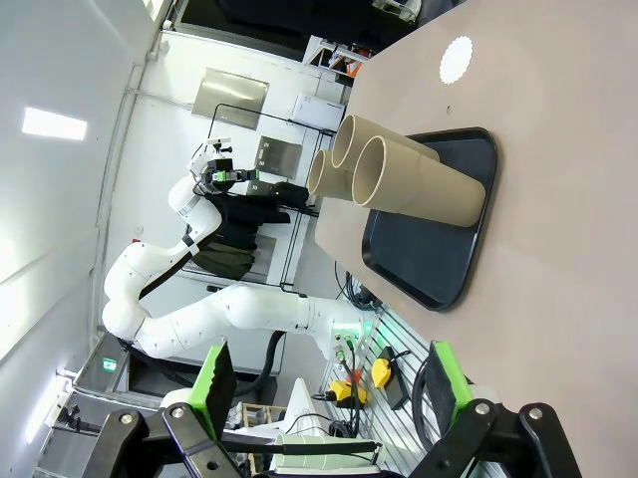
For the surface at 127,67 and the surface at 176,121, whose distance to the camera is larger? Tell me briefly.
It would be the surface at 176,121.
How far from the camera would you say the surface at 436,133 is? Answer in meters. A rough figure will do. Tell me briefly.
Approximately 0.6 m.
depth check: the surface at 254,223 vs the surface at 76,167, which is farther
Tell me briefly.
I'd go with the surface at 254,223.
